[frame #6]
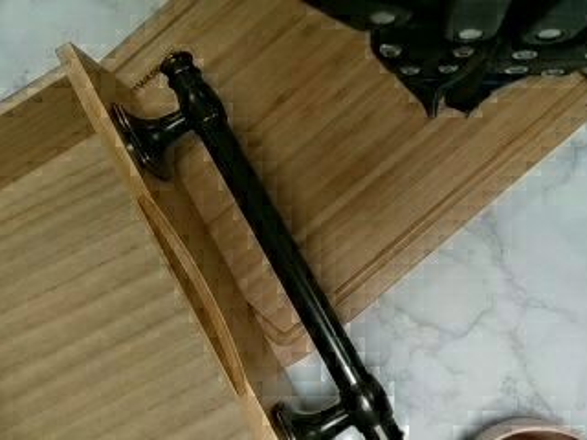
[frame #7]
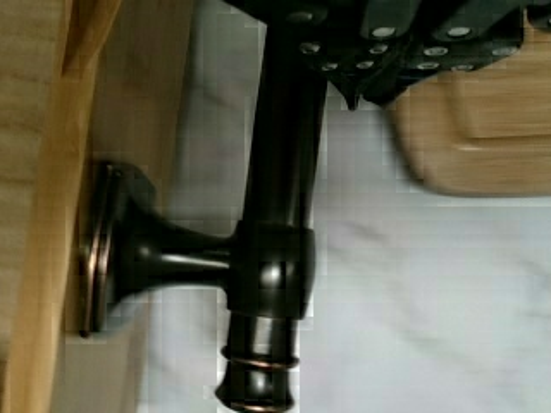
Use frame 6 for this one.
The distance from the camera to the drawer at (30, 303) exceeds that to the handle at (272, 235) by 8.2 cm.
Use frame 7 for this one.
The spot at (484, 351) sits 23.8 cm from the camera.
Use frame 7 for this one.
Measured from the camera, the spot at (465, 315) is 23.9 cm away.
